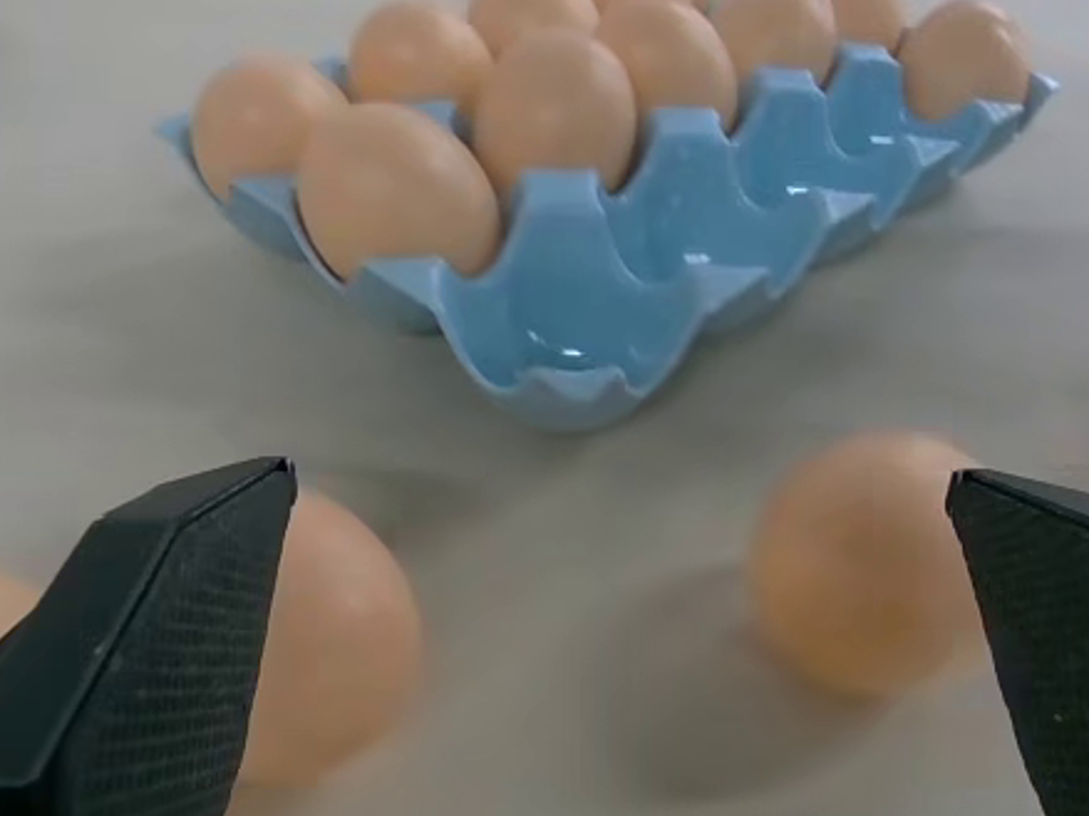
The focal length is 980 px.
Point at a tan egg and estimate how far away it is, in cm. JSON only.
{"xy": [254, 115], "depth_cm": 20.8}
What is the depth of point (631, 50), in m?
0.242
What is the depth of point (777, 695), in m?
0.154
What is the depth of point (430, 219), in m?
0.192
